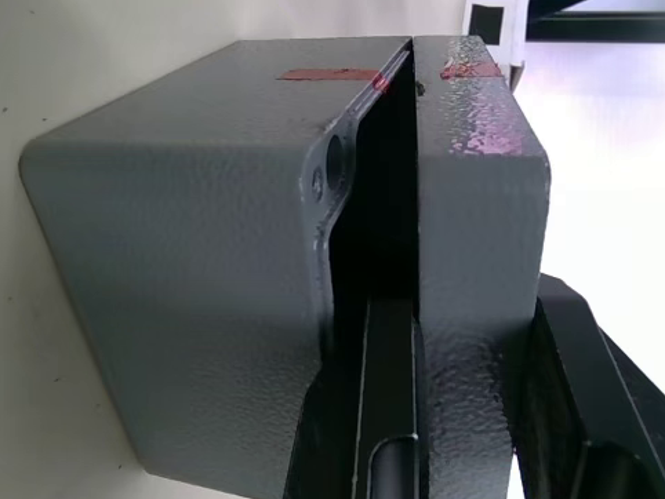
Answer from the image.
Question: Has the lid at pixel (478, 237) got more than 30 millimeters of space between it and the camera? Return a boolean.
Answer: true

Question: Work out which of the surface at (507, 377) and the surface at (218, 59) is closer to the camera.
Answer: surface at (507, 377)

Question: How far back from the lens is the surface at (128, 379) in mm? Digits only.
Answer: 96

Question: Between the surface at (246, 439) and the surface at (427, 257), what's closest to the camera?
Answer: surface at (427, 257)

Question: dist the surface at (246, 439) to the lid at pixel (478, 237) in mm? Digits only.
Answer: 55

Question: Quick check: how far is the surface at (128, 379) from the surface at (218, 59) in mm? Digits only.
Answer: 67

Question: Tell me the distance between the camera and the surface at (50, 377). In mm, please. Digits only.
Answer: 88

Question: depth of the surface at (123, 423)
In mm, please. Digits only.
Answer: 105

